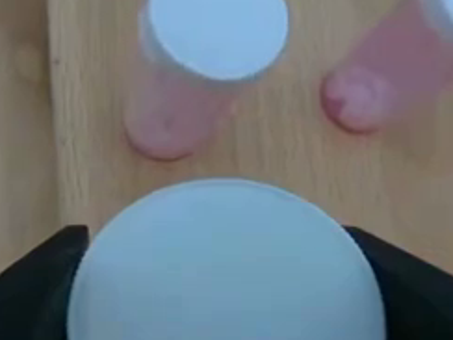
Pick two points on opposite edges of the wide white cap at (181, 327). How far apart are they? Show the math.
True span ≈ 4.5 cm
Edges: (67, 327), (383, 327)
Span in the image = 383 − 67 = 316 px
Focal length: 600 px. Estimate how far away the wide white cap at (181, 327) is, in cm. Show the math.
Distance from the camera = focal length × true span / span in the image = 600 × 4.5 / 316 = 8.5 cm
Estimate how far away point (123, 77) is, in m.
0.17
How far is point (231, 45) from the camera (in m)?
0.11
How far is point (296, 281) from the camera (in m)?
0.09
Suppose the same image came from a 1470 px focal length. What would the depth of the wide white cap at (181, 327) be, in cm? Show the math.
Distance from the camera = focal length × true span / span in the image = 1470 × 4.5 / 316 = 20.9 cm
